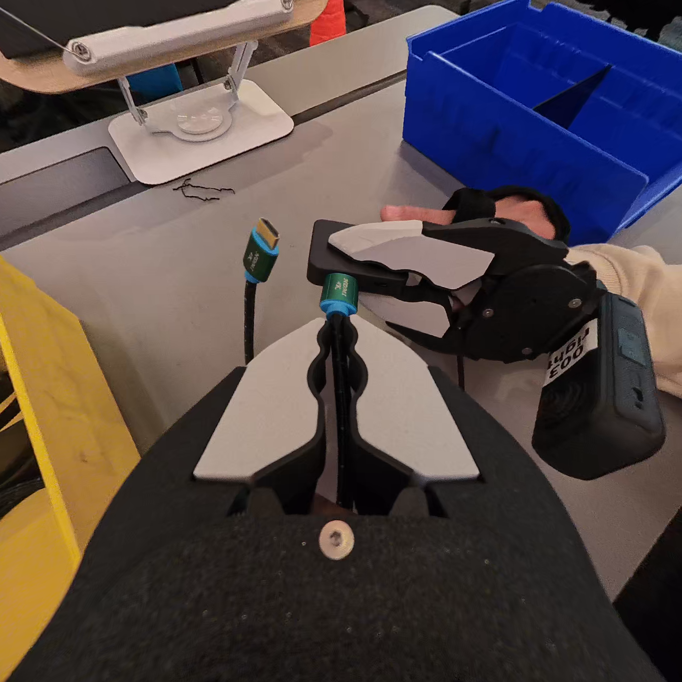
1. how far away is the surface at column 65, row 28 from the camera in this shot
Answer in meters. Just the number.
0.224
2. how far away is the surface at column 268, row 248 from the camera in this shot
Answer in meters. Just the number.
0.136
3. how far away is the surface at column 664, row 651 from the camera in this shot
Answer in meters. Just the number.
0.187
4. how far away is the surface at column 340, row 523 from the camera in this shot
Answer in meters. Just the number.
0.052
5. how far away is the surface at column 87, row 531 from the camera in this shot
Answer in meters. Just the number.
0.133
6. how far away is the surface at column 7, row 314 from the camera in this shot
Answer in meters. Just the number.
0.173
